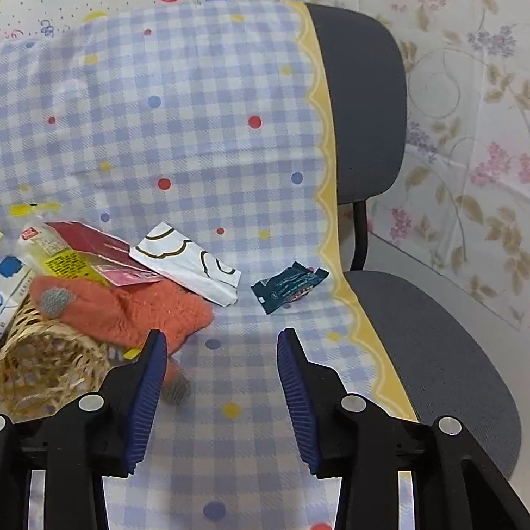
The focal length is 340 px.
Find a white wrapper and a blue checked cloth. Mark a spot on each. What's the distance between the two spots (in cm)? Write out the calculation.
White wrapper: at (189, 266), depth ≈ 37.8 cm
Blue checked cloth: at (217, 429), depth ≈ 23.7 cm
Offset across the image ≈ 12.8 cm
Depth offset = 37.8 - 23.7 = 14.1 cm
Total distance = √(offset across the image² + depth offset²) = √(12.8² + 14.1²) = 19.0 cm
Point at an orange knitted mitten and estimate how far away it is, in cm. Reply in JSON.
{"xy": [135, 309], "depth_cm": 29.8}
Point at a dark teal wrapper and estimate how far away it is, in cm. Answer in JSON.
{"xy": [286, 287], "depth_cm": 36.9}
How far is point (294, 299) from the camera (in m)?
0.374
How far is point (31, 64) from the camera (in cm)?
30.6
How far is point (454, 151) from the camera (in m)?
0.386
